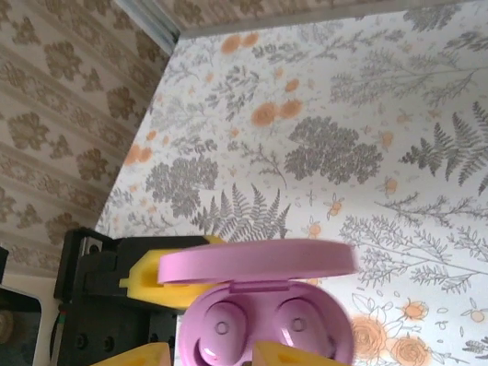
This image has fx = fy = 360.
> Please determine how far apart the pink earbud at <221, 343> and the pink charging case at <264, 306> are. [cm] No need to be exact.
2 cm
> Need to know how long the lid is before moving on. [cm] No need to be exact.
5 cm
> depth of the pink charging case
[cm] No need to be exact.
12 cm
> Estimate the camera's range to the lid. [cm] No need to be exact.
9 cm
